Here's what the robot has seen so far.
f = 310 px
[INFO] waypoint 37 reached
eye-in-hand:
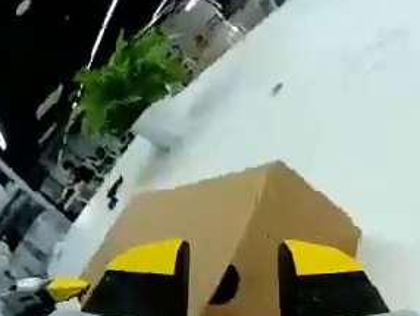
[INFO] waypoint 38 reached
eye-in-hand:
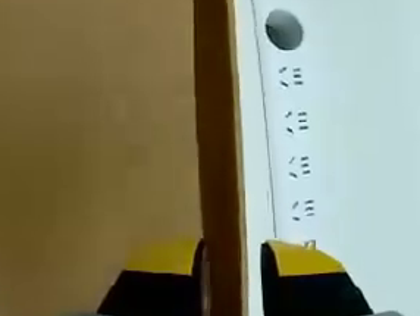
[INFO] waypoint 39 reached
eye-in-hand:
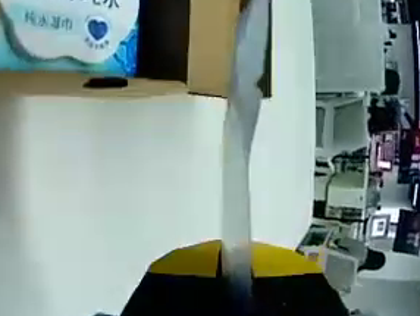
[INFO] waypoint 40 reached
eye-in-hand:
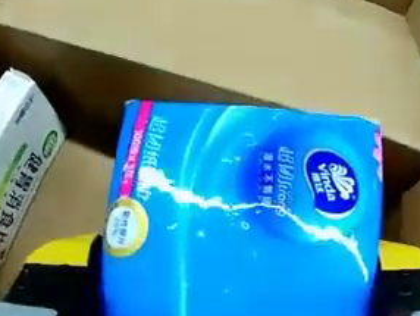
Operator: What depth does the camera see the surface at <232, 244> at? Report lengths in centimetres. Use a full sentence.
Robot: The range from the camera to the surface at <232, 244> is 8.3 centimetres.
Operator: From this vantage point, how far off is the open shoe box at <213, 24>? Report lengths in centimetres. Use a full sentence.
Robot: The photo places the open shoe box at <213, 24> at a depth of 15.1 centimetres.
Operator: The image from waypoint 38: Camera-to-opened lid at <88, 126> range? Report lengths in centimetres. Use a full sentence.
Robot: The depth of the opened lid at <88, 126> is 16.0 centimetres.
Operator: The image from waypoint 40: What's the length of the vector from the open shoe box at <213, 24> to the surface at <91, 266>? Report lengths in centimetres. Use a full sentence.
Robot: The direct distance between the open shoe box at <213, 24> and the surface at <91, 266> works out to 12.8 centimetres.
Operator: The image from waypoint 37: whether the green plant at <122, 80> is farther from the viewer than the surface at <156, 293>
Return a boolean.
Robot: True
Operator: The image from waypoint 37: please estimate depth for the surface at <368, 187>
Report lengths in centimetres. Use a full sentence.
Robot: From where the picture was taken, the surface at <368, 187> is about 21.6 centimetres away.
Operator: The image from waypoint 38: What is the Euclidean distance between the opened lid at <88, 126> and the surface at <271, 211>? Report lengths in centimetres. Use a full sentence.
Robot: The real-world distance between the opened lid at <88, 126> and the surface at <271, 211> is approximately 17.5 centimetres.
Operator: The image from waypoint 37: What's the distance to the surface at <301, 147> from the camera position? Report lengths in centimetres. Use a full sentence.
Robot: Along the camera's viewing axis, the surface at <301, 147> is 33.1 centimetres out.
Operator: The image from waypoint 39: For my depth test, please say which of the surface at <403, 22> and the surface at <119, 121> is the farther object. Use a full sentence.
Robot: Of the surface at <403, 22> and the surface at <119, 121>, the one with the larger depth is the surface at <403, 22>.
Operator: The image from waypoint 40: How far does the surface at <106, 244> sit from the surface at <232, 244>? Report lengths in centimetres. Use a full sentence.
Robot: The surface at <106, 244> lies at a distance from the surface at <232, 244> of about 3.7 centimetres.
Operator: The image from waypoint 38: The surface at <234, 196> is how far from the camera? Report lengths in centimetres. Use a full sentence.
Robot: Relative to the camera, the surface at <234, 196> sits at a depth of 16.5 centimetres.
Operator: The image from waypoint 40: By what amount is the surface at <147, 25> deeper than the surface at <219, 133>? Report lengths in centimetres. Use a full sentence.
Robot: The depth gap between the surface at <219, 133> and the farther surface at <147, 25> is 5.1 centimetres.
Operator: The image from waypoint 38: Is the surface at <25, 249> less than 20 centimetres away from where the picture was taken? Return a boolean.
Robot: True
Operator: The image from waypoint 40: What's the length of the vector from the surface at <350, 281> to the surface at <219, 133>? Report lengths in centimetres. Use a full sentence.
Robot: Between the surface at <350, 281> and the surface at <219, 133>, the distance is 6.0 centimetres.
